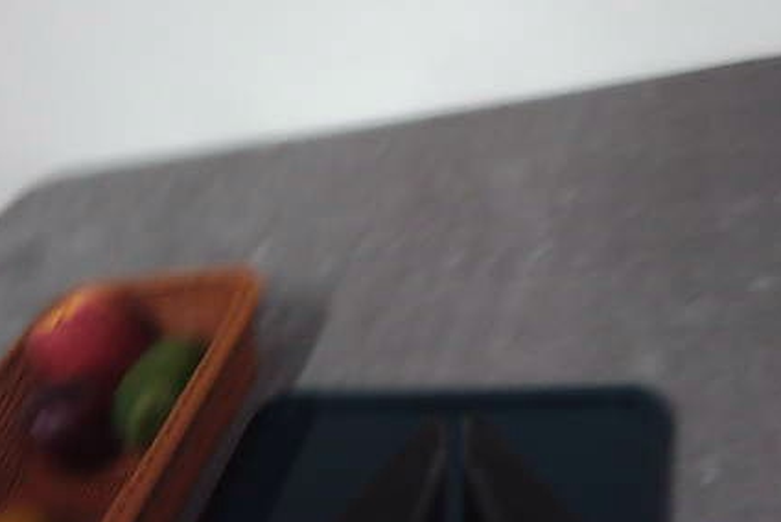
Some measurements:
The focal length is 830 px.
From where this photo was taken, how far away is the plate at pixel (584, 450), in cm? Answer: 44.5
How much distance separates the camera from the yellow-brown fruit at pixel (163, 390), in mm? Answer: 518
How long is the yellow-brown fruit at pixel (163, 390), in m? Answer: 0.069
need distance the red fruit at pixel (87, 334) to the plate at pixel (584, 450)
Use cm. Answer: 34.7
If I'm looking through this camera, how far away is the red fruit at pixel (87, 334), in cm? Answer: 57.0
